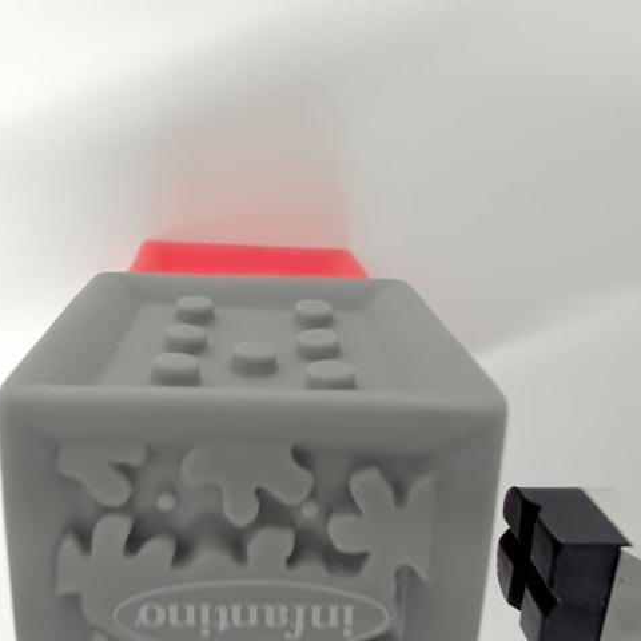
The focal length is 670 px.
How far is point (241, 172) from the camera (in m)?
0.17
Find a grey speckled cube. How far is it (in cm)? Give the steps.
Location: (246, 460)
Opposite edges: (2, 457), (500, 457)
Apparent size = 500 − 2 = 498 px
Physical size ≈ 5.4 cm
Depth = focal length × physical size / apparent size = 670 × 5.4 / 498 = 7.3 cm
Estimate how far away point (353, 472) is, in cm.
7.5
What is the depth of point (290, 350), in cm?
9.3
